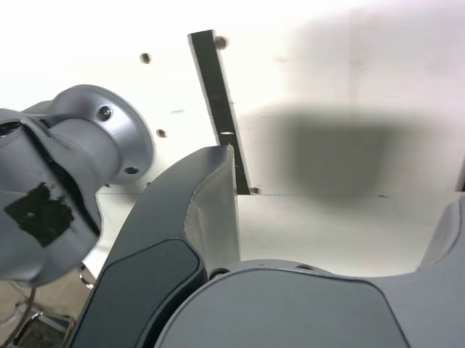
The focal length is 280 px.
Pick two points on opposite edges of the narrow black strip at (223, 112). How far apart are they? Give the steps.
Physical size ~ 1.9 cm
Edges: (210, 116), (232, 111)
Apparent size = sqrt((232 - 210)**2 + (116 - 111)**2) = 23 px
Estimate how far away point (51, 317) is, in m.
1.658
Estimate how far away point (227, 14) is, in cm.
18.9
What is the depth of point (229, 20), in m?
0.191
